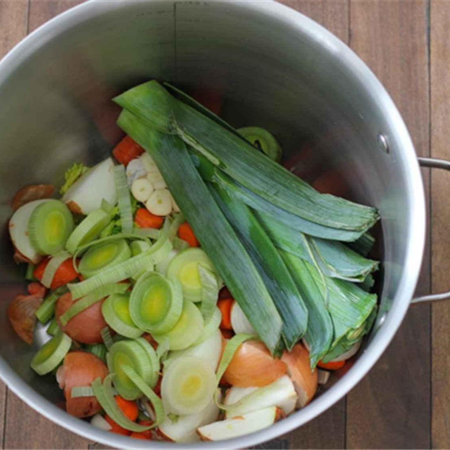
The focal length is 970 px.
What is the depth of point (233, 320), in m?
0.717
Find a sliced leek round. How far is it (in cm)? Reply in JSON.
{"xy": [155, 303], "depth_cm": 70.1}
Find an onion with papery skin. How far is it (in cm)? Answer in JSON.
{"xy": [80, 377], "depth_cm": 69.0}
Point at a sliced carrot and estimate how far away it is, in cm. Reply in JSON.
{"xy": [60, 273], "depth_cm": 72.6}
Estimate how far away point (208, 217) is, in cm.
70.7
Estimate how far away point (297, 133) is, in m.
0.743
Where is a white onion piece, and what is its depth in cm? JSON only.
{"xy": [240, 424], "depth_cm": 67.6}
